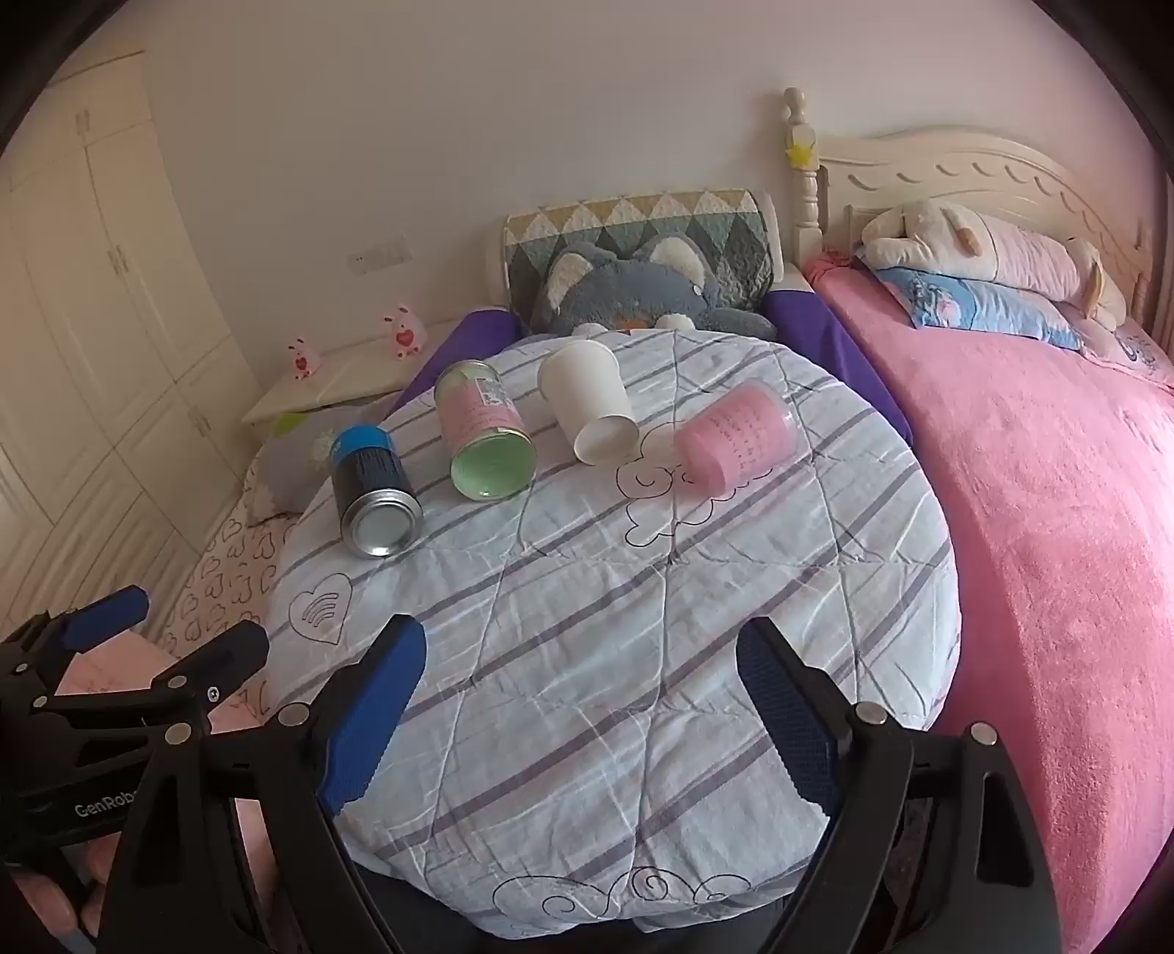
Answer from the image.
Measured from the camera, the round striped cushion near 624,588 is 27.5 centimetres away.
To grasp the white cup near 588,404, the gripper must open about 6.0 centimetres.
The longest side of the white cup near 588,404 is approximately 10.9 centimetres.
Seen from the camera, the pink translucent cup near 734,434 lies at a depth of 27.9 centimetres.
